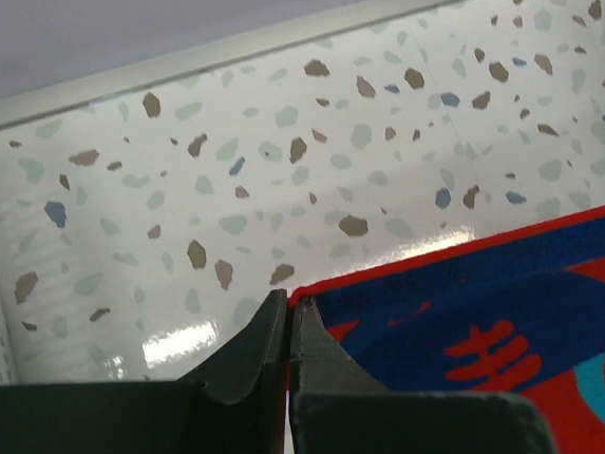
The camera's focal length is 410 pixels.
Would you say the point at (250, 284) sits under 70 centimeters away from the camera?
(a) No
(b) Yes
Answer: (b)
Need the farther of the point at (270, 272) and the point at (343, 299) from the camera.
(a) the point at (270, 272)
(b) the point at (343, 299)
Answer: (a)
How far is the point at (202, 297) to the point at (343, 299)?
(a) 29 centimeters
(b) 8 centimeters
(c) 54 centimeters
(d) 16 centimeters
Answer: (d)
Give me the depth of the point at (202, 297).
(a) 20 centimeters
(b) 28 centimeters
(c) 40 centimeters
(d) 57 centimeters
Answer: (b)
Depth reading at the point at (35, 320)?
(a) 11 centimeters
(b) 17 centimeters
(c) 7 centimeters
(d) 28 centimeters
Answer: (d)
